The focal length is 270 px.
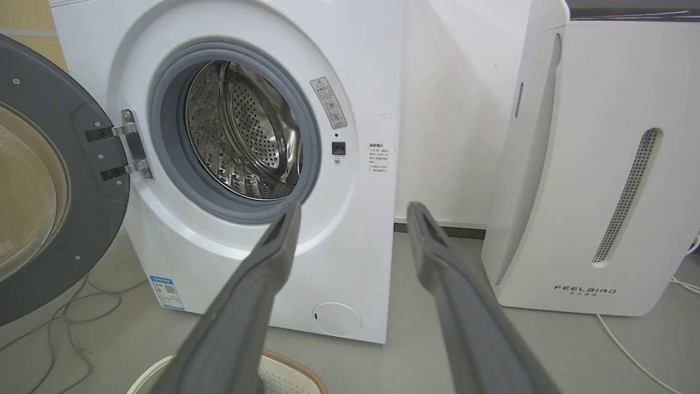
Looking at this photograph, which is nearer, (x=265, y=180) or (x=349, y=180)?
(x=349, y=180)

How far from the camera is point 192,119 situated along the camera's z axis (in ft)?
2.02

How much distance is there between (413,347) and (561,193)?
1.548 ft

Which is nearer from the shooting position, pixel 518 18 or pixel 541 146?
pixel 541 146

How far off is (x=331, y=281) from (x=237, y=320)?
1.676 ft

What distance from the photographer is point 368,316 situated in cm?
58.1

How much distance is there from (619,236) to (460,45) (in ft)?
2.02

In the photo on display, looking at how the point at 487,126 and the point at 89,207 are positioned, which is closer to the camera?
the point at 89,207

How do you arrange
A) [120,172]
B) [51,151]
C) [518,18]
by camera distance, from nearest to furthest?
[51,151] < [120,172] < [518,18]

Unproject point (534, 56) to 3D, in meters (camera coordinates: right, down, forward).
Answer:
(0.387, -0.291, 0.551)

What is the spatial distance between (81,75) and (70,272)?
1.178ft

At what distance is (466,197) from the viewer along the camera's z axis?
950 millimetres

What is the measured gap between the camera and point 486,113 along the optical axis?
32.38 inches

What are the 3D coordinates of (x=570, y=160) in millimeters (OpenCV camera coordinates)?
(429, -68, 514)

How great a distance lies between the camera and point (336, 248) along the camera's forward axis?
515 millimetres

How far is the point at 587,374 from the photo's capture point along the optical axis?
0.56 meters

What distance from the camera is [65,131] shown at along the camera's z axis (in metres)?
0.42

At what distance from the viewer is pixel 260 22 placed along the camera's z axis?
38.8 centimetres

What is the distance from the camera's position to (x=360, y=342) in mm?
648

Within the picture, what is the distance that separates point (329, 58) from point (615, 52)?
0.49 m

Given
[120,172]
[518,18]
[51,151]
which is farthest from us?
[518,18]

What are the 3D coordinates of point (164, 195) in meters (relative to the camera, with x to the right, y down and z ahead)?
(-0.394, 0.000, 0.564)
